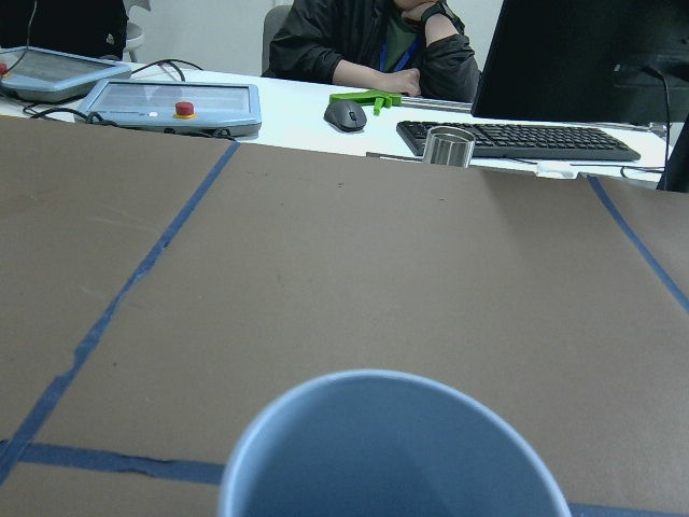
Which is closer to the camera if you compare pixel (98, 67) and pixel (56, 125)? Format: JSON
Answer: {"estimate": "pixel (56, 125)"}
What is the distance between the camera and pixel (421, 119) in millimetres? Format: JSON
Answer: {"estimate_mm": 1032}
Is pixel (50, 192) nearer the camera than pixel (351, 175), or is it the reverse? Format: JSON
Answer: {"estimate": "pixel (50, 192)"}
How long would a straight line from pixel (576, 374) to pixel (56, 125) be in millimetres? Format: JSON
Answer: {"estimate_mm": 573}
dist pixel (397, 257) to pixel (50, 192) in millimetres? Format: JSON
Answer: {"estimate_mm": 305}
